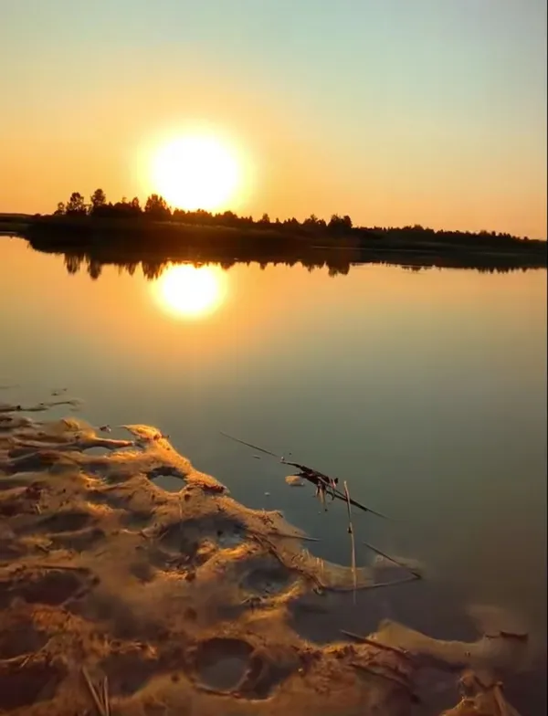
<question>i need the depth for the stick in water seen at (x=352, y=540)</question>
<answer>3.07 m.</answer>
